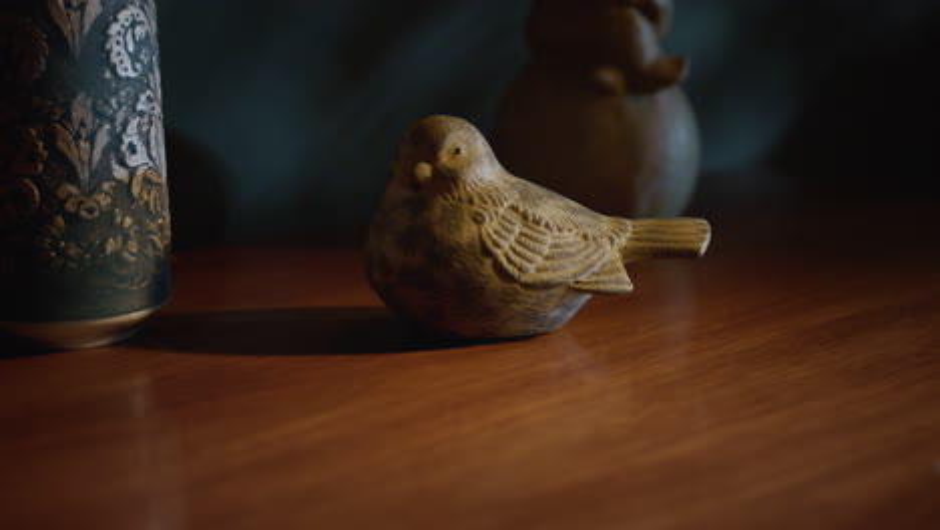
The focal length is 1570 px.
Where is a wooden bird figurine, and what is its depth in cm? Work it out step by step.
Position in the image: (499, 241)
Edge pixels: (374, 217), (699, 253)
Apparent size = sqrt((699 - 374)^2 + (253 - 217)^2) = 327 px
True size: about 10.4 cm
Depth = focal length * true size / apparent size = 1570 * 10.4 / 327 = 49.9 cm
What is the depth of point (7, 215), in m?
0.482
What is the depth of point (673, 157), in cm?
67.4
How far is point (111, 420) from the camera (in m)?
0.450
